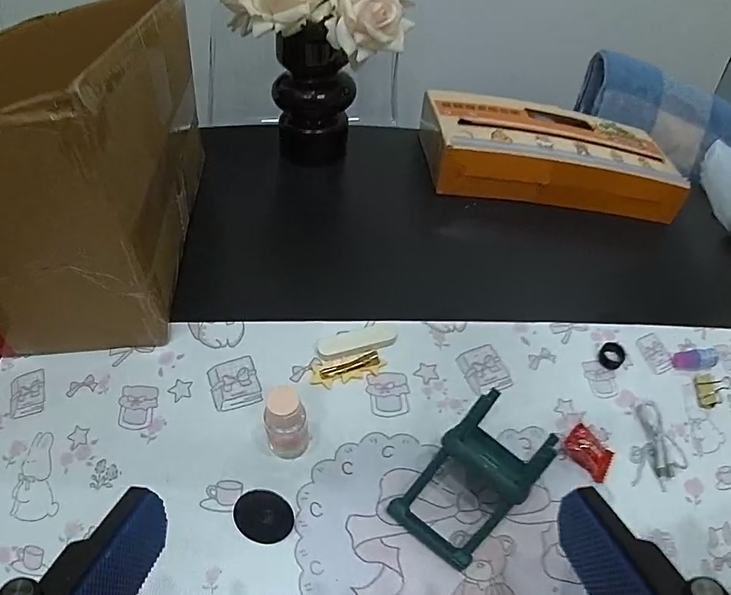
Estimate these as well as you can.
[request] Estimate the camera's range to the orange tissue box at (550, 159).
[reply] 443 millimetres
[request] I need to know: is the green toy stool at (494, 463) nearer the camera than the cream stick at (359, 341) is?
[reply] yep
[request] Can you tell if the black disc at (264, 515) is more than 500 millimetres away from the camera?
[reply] nope
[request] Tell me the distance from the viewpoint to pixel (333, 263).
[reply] 390 millimetres
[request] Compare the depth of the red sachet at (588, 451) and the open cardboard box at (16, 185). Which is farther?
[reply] the red sachet
